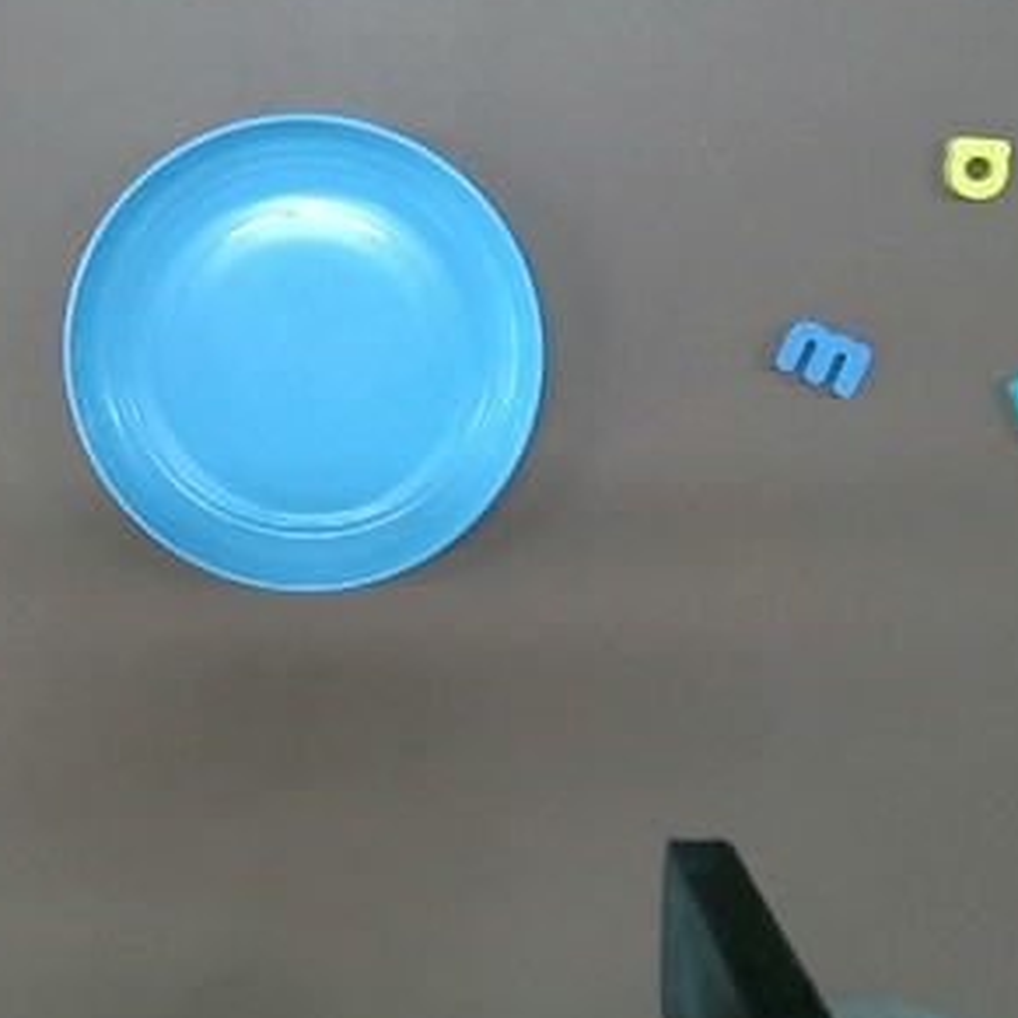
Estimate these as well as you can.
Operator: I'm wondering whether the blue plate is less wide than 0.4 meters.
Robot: yes
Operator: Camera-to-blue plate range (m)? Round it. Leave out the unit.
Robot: 0.58
